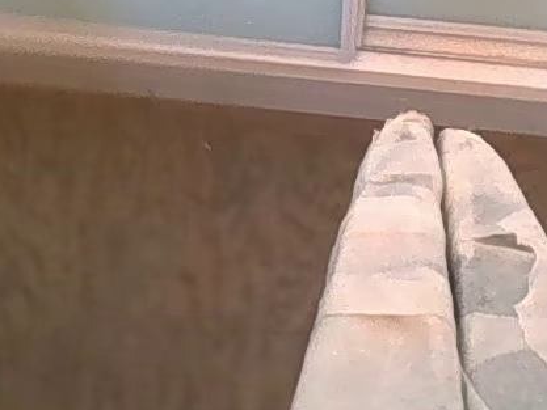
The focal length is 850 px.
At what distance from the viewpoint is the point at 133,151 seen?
32.98 inches

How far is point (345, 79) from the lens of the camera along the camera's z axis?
2.620 feet

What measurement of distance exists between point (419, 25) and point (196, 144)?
0.804 ft

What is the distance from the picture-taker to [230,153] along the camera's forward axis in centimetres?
83.3

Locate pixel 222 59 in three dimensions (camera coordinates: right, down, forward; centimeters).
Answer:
(-4.6, -13.7, 80.4)

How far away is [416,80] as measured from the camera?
78.8cm

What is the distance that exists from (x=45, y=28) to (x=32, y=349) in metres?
0.30

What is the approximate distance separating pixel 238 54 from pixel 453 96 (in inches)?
8.21

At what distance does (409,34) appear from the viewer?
0.79 meters

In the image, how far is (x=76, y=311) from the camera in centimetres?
77.0

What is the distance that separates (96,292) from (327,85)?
287mm

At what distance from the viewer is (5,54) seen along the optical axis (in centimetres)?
83.9

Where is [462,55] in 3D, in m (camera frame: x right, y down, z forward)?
(0.180, -0.141, 0.785)

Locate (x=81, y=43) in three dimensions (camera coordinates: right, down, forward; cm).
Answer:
(-17.8, -15.2, 81.3)

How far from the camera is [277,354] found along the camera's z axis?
29.39 inches

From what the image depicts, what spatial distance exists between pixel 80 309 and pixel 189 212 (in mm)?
132

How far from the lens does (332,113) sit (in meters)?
0.84

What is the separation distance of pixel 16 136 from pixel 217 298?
0.859 ft
